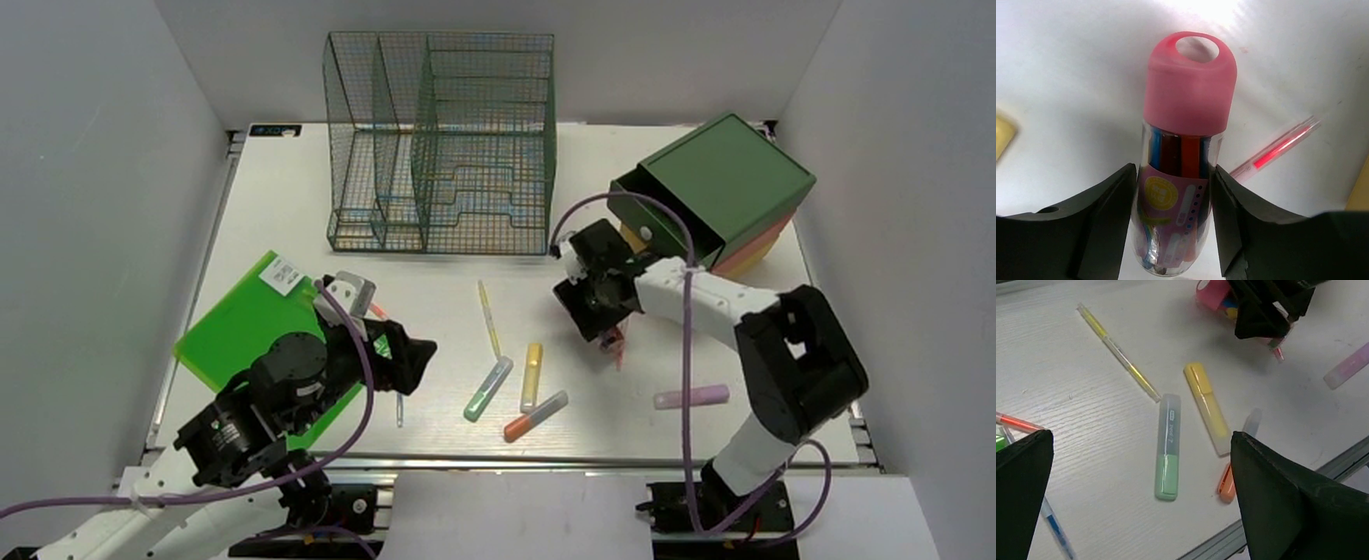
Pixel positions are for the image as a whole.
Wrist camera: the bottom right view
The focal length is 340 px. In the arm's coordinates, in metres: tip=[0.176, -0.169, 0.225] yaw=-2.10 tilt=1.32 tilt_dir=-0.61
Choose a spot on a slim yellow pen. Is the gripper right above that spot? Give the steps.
Slim yellow pen: at (1117, 352)
Going straight down, the gripper lands at: (1083, 501)
Offset right in the picture ≈ 0.025 m
Offset up in the picture ≈ 0.172 m
Picture right, in the arm's axes = (cos(yaw), sin(yaw)) = (cos(-2.10), sin(-2.10)) = (-0.505, -0.863)
Picture up, in the arm's axes = (-sin(yaw), cos(yaw)) = (0.863, -0.505)
Move = offset right × picture right + offset up × picture up = 0.025 × (-0.505, -0.863) + 0.172 × (0.863, -0.505) = (0.136, -0.108) m
Goal = tip + move = (0.176, -0.169) + (0.136, -0.108) = (0.312, -0.277) m
Distance to move = √(0.136² + (-0.108)²) = 0.174 m
Lined up (within 0.02 m)? 0.174 ≥ 0.02, so no
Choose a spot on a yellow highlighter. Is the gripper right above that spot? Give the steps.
Yellow highlighter: at (1204, 402)
Going straight down, the gripper lands at: (1083, 501)
Offset right in the picture ≈ 0.130 m
Offset up in the picture ≈ 0.118 m
Picture right, in the arm's axes = (cos(yaw), sin(yaw)) = (cos(-2.10), sin(-2.10)) = (-0.505, -0.863)
Picture up, in the arm's axes = (-sin(yaw), cos(yaw)) = (0.863, -0.505)
Move = offset right × picture right + offset up × picture up = 0.130 × (-0.505, -0.863) + 0.118 × (0.863, -0.505) = (0.036, -0.172) m
Goal = tip + move = (0.176, -0.169) + (0.036, -0.172) = (0.212, -0.341) m
Distance to move = √(0.036² + (-0.172)²) = 0.176 m
Lined up (within 0.02 m)? 0.176 ≥ 0.02, so no
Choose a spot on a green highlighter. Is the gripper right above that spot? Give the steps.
Green highlighter: at (1167, 457)
Going straight down, the gripper lands at: (1083, 501)
Offset right in the picture ≈ 0.084 m
Offset up in the picture ≈ 0.047 m
Picture right, in the arm's axes = (cos(yaw), sin(yaw)) = (cos(-2.10), sin(-2.10)) = (-0.505, -0.863)
Picture up, in the arm's axes = (-sin(yaw), cos(yaw)) = (0.863, -0.505)
Move = offset right × picture right + offset up × picture up = 0.084 × (-0.505, -0.863) + 0.047 × (0.863, -0.505) = (-0.002, -0.096) m
Goal = tip + move = (0.176, -0.169) + (-0.002, -0.096) = (0.174, -0.265) m
Distance to move = √((-0.002)² + (-0.096)²) = 0.096 m
Lined up (within 0.02 m)? 0.096 ≥ 0.02, so no
